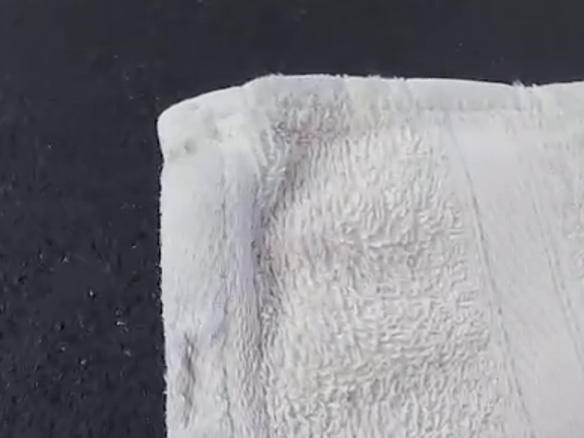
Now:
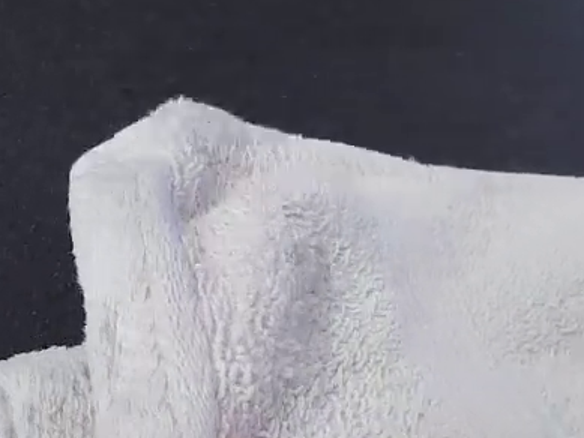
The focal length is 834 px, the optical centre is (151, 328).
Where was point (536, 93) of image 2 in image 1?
out of view
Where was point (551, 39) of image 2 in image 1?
out of view
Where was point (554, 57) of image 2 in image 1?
out of view
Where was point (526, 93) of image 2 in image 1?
out of view
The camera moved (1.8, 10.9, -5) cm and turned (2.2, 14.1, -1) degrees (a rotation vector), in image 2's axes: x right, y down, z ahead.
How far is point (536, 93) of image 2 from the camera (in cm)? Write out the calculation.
In image 1: out of view, so can't triangulate
Estimated depth ≈ 21.8 cm
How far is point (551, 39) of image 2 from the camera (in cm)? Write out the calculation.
In image 1: out of view, so can't triangulate
Estimated depth ≈ 23.3 cm
